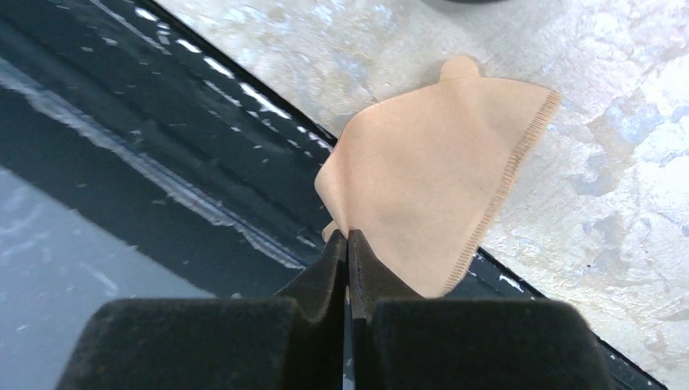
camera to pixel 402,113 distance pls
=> 15.4 centimeters
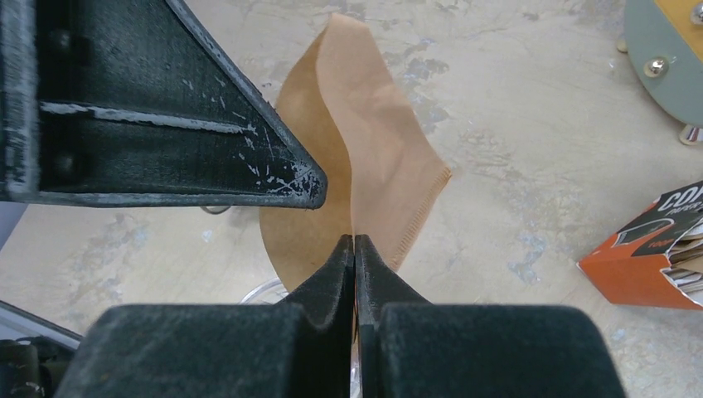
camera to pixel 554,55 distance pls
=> 50.9 centimeters
